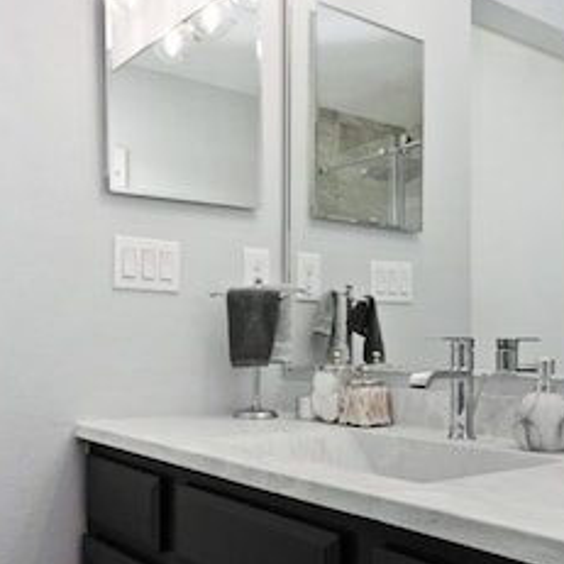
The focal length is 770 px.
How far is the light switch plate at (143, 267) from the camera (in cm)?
179.4
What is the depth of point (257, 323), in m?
1.79
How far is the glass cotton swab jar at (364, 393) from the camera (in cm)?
166.7
